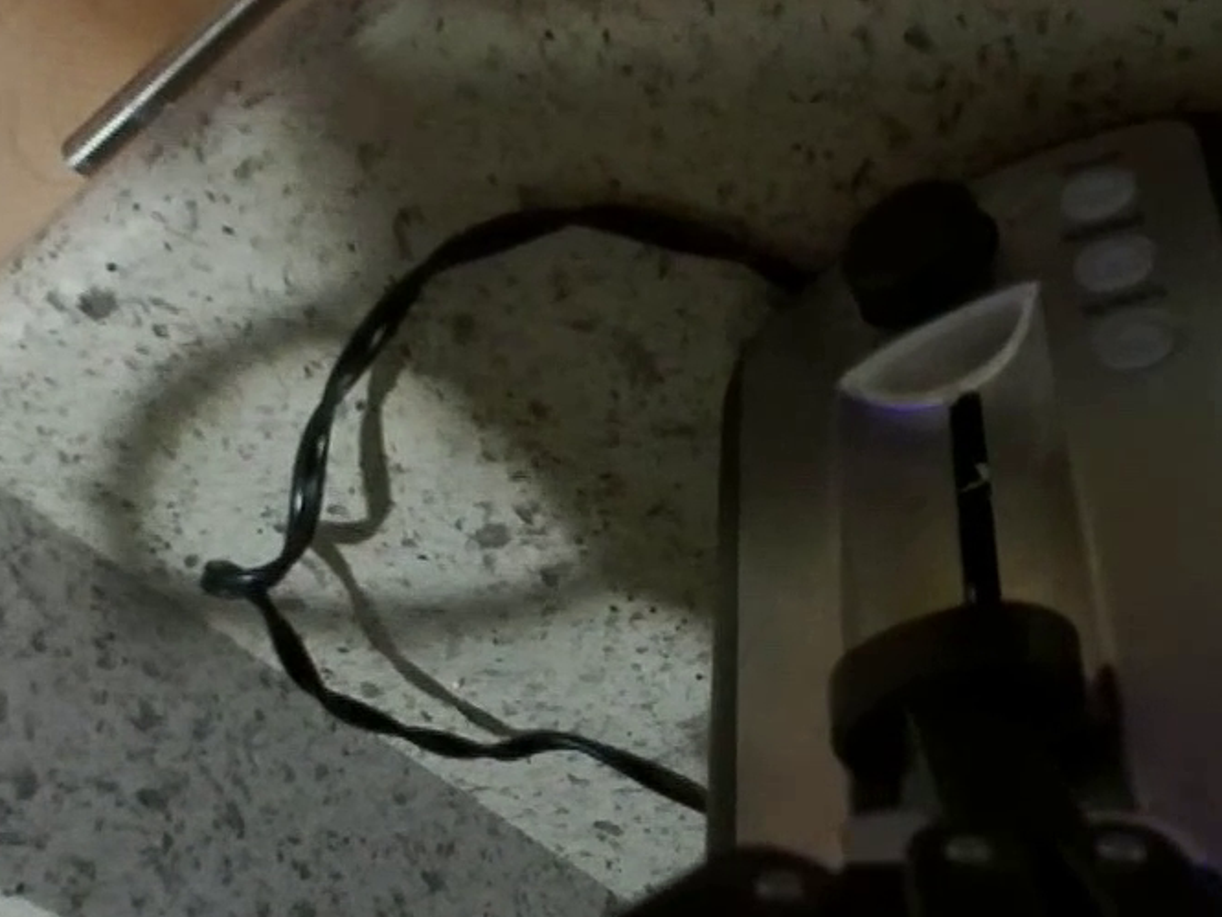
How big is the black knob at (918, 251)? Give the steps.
Actual size: about 2.8 cm
Opposite edges: (849, 287), (988, 217)
Size in the image = sqrt((988 - 849)^2 + (287 - 217)^2) = 156 px
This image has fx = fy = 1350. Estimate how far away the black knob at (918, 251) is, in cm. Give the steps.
Distance = focal length * actual size / size in the image = 1350 * 2.8 / 156 = 24.2 cm
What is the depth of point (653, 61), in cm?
26.6
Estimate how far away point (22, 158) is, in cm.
43.5
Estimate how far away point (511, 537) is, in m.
0.371
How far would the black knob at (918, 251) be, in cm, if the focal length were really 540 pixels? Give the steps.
Distance = focal length * actual size / size in the image = 540 * 2.8 / 156 = 9.7 cm
